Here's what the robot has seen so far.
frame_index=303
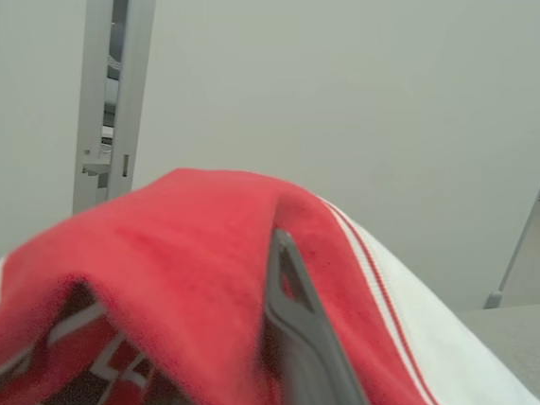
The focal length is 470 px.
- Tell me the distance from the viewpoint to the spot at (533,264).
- 2.213 m
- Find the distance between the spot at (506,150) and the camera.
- 1.028 m
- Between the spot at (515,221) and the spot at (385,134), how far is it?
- 0.484 m
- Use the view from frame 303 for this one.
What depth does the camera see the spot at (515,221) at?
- 1.138 m
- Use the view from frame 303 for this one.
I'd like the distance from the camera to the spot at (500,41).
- 0.906 m
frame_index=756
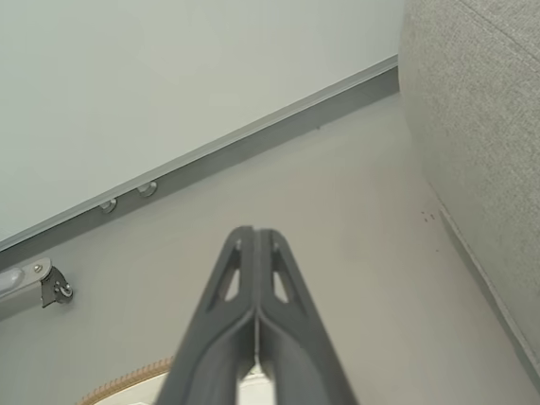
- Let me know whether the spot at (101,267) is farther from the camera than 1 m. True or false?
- false
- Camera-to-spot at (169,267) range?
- 0.729 m
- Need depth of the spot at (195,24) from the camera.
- 0.629 m
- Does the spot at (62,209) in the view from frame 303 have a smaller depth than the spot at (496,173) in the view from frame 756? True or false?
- false
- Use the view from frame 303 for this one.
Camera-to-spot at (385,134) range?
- 0.877 m
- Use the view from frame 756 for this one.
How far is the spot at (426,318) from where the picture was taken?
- 0.516 m
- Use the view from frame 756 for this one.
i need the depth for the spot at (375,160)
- 0.690 m
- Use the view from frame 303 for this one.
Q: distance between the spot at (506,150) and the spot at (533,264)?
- 1.436 m
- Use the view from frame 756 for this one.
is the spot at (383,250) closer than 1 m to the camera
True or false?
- true
